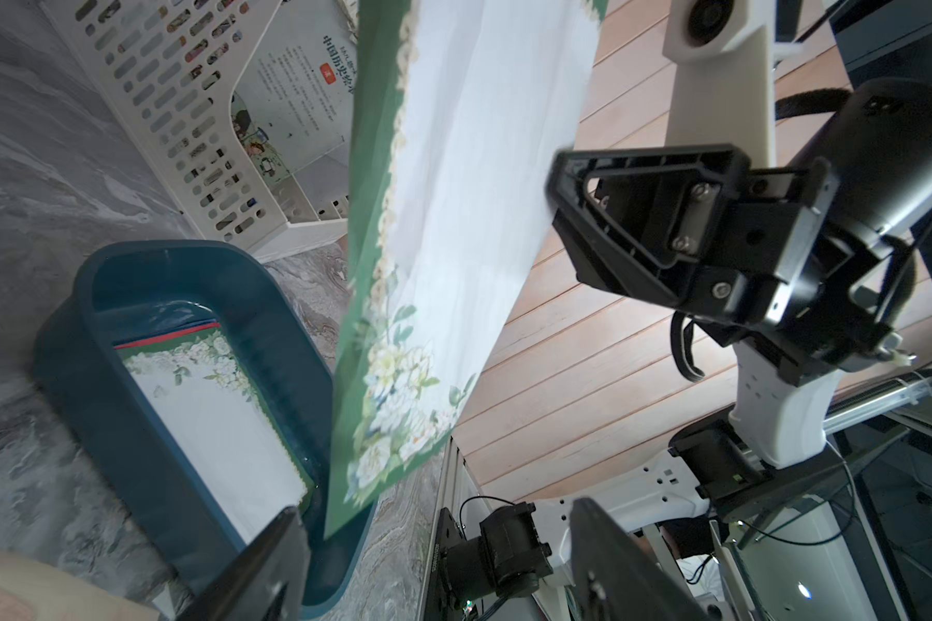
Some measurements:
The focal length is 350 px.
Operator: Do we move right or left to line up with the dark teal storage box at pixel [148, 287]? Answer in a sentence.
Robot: To reach the dark teal storage box at pixel [148, 287], the hand has to go left.
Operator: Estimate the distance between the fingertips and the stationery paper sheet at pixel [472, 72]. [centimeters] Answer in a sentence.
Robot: The stationery paper sheet at pixel [472, 72] sits 10.8 cm from the gripper's fingertips.
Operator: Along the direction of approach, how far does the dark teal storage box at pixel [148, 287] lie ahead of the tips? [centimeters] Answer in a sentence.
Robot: For the fingertips to be even with the dark teal storage box at pixel [148, 287], the arm must advance 17.4 cm.
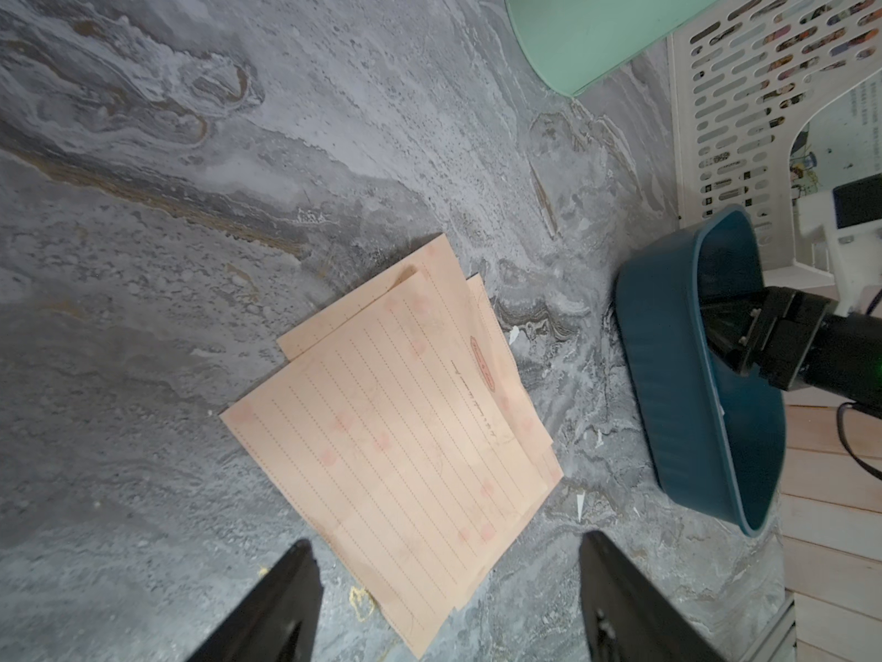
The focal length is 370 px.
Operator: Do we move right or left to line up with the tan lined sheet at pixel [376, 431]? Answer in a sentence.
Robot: To reach the tan lined sheet at pixel [376, 431], the hand has to go left.
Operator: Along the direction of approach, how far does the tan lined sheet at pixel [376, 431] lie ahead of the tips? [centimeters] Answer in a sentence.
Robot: For the fingertips to be even with the tan lined sheet at pixel [376, 431], the arm must advance 7.6 cm.
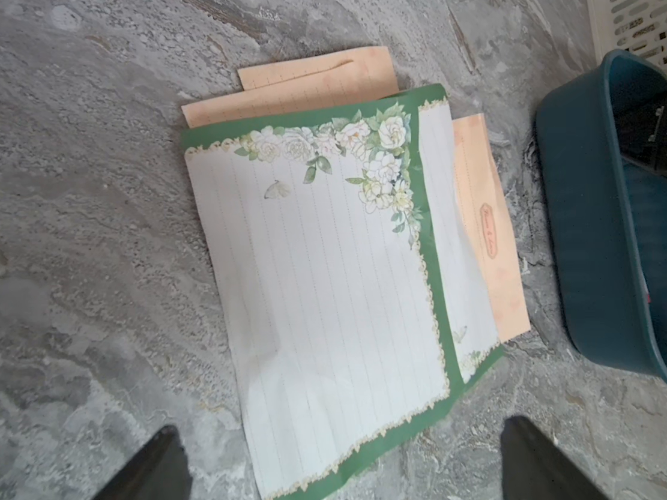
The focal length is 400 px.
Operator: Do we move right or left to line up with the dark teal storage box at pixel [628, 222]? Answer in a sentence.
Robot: To reach the dark teal storage box at pixel [628, 222], the hand has to go right.
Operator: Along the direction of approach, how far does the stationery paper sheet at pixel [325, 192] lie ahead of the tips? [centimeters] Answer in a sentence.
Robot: For the fingertips to be even with the stationery paper sheet at pixel [325, 192], the arm must advance 12.0 cm.
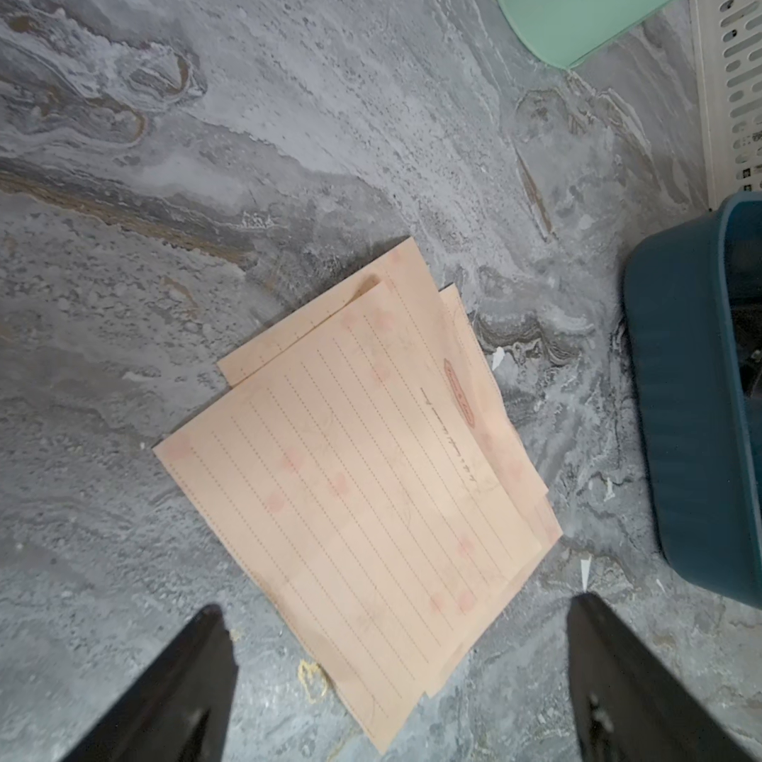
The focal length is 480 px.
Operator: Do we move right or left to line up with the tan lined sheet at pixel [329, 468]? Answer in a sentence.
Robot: To reach the tan lined sheet at pixel [329, 468], the hand has to go left.
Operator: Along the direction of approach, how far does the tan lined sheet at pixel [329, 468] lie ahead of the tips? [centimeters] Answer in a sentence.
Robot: For the fingertips to be even with the tan lined sheet at pixel [329, 468], the arm must advance 8.5 cm.
